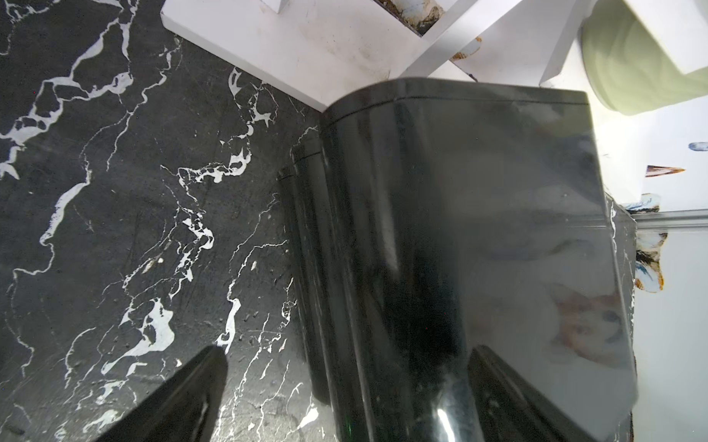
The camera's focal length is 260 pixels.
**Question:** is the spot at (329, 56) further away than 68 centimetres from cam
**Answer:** No

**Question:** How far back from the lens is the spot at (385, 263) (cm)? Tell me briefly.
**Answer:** Close to 10.7 centimetres.

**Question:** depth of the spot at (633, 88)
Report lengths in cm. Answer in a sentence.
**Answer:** It's about 20.3 centimetres away.

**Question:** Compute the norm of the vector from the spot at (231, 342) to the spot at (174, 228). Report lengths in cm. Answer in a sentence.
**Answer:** It comes to 10.7 centimetres.

